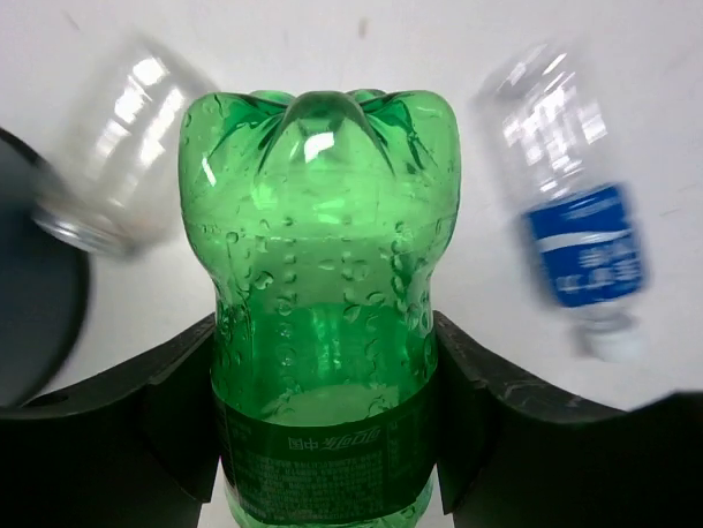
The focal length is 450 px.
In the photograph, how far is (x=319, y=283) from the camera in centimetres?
9.6

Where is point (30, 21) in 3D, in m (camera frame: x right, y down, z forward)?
(-0.225, -0.170, 0.314)

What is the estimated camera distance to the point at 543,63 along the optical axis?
330 millimetres

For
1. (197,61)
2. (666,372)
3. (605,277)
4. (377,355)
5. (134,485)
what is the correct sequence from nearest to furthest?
(134,485) < (377,355) < (605,277) < (197,61) < (666,372)

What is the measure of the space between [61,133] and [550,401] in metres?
0.36

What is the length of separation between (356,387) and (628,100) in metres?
0.35

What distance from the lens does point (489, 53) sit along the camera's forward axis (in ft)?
1.08

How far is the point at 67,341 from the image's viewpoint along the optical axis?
316mm

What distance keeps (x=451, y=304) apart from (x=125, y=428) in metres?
0.28

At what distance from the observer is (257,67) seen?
12.68 inches

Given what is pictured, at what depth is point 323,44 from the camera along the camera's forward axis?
1.061ft

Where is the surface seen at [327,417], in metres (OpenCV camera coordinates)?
(-0.005, 0.032, 0.093)

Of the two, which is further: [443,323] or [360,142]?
[443,323]

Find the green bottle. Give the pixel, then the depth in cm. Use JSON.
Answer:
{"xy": [320, 219], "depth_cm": 9.4}

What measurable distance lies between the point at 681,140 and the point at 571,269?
15.3cm

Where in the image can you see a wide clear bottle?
[113, 161]

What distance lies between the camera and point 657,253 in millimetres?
340

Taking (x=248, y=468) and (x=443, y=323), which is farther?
(x=443, y=323)

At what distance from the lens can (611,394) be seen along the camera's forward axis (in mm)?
344
